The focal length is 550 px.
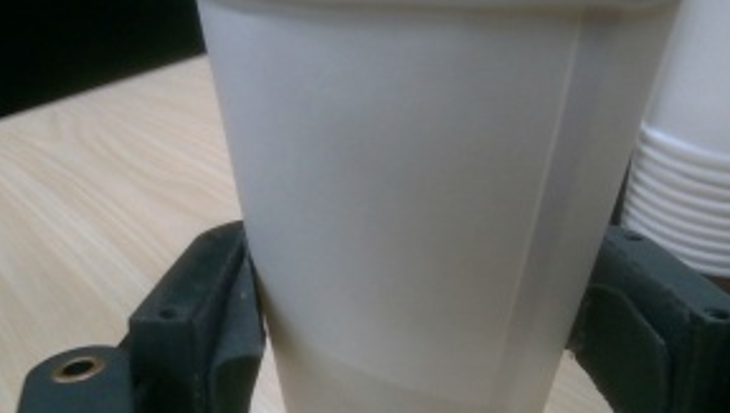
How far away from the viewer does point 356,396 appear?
0.074 m

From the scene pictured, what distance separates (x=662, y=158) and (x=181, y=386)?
188 millimetres

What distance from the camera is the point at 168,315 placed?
0.064m

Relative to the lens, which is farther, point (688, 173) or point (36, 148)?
point (36, 148)

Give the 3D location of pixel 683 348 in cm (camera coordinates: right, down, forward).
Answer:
(4.0, 1.8, 6.8)

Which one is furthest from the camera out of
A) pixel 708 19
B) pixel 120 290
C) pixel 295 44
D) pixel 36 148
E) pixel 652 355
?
pixel 36 148

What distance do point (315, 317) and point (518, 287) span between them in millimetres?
25

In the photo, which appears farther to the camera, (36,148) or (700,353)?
(36,148)

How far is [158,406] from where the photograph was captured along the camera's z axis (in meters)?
0.063

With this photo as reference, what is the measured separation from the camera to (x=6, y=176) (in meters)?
0.348

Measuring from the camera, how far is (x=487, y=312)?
0.064m

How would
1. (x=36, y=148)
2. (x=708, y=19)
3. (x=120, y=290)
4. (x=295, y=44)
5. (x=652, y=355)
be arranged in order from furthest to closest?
(x=36, y=148) → (x=120, y=290) → (x=708, y=19) → (x=652, y=355) → (x=295, y=44)

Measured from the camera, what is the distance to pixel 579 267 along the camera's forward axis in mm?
70

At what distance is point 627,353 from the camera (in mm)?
77

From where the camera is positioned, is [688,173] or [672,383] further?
[688,173]

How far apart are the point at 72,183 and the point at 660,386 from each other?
1.118ft

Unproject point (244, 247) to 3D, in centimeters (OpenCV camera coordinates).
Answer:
(-1.8, 0.6, 8.2)

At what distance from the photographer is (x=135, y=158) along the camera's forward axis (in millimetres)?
355

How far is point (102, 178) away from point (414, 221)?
0.323 m

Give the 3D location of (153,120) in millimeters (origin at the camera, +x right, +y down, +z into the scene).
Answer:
(-155, -63, 405)

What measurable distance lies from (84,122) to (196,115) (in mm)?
85

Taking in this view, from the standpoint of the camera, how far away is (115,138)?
38.3cm

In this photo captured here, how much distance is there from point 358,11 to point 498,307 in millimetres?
37
